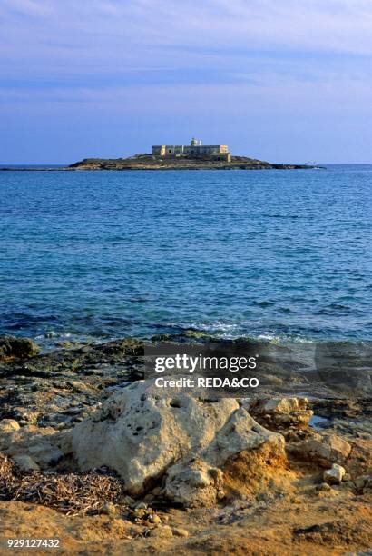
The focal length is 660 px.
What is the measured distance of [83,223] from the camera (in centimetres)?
4700

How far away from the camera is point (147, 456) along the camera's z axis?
7.71 metres

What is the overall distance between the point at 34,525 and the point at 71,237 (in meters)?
33.3

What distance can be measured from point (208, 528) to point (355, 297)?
16.3 meters

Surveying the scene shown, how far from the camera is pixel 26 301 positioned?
21.4 m

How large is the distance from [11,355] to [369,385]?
798cm

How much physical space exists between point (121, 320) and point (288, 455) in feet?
35.4

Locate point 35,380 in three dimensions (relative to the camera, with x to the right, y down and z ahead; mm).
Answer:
(-3031, 2060, 13398)

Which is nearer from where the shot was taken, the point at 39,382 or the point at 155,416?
the point at 155,416

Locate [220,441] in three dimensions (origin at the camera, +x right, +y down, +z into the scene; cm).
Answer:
(42, 196, 801)

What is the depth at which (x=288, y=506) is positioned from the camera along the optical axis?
7.40 m

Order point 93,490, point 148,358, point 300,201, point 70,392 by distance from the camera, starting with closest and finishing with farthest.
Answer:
point 93,490, point 70,392, point 148,358, point 300,201

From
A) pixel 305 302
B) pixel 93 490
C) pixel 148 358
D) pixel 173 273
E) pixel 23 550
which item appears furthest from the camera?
pixel 173 273

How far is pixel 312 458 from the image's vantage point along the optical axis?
8555mm

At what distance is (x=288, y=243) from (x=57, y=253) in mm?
12926

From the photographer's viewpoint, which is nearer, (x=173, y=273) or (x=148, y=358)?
(x=148, y=358)

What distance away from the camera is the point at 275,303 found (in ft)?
69.2

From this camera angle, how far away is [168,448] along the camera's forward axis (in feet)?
25.7

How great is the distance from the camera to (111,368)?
14352mm

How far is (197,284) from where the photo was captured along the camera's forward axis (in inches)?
957

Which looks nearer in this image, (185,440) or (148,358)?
(185,440)

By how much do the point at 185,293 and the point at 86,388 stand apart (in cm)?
1024

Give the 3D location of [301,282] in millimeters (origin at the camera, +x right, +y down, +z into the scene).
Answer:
(4321, 186, 24797)
